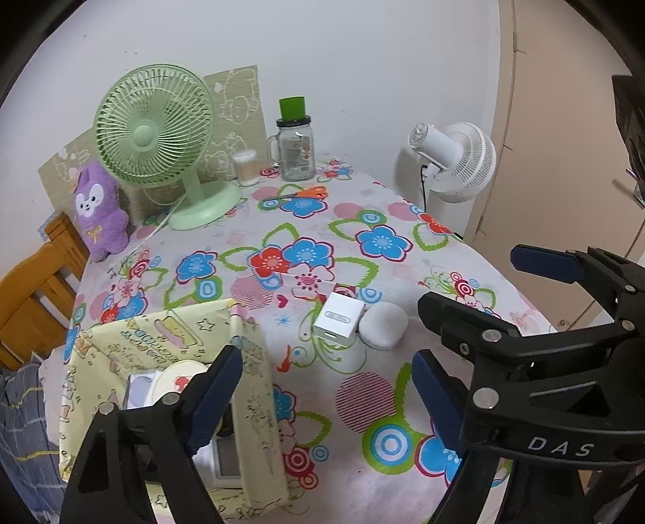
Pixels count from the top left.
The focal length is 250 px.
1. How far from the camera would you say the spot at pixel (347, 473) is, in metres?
0.165 m
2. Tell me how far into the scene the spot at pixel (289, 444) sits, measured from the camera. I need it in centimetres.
18.6 cm
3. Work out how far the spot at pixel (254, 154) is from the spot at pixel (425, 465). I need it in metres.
0.598 m
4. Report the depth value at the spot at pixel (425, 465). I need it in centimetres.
16.1 cm
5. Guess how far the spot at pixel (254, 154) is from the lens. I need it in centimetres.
48.0 cm
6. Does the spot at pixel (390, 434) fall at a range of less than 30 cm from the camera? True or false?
true
